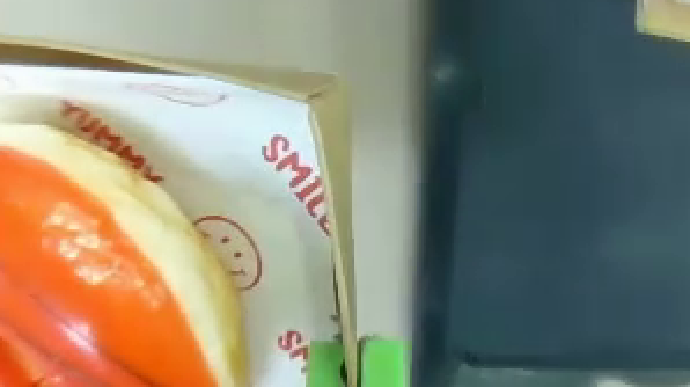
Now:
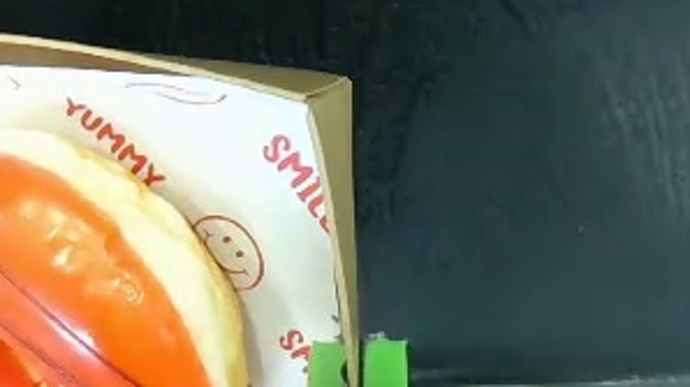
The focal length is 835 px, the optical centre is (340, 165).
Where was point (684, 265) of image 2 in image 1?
out of view
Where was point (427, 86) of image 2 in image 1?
[681, 215]
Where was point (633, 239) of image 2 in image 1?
out of view
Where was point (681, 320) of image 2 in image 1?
out of view
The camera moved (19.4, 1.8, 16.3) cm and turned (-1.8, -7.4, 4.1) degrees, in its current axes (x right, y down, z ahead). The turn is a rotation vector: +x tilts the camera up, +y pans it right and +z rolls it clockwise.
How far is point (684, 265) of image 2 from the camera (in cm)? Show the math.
Same point in image 1: out of view, so can't triangulate
Estimated depth ~ 21.0 cm
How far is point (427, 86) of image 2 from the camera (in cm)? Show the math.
Same point in image 1: (681, 215)
Lens distortion: too large to triangulate
Estimated depth ~ 19.4 cm
